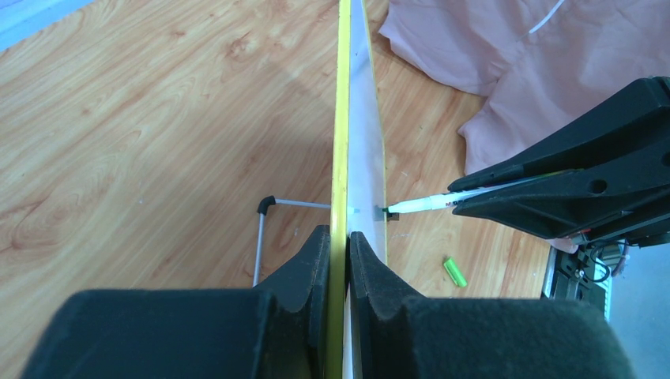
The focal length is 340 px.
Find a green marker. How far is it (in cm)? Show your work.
Pixel: (454, 272)
Endpoints: (446, 259), (463, 287)
Size in pixels = √((463 - 446)² + (287 - 259)²) = 33 px
True size ≈ 4.2 cm
Distance from the camera = focal length × true size / size in pixels = 340 × 4.2 / 33 = 43.3 cm
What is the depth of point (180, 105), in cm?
39.1
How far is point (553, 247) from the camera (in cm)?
54.4
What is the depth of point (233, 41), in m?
0.449
